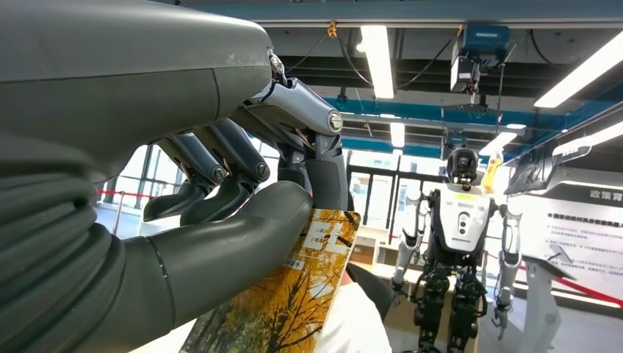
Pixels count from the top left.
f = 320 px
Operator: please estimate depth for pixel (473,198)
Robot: 1.92 m
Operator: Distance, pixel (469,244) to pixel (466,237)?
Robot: 0.04 m
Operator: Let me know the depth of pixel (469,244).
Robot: 1.89 m
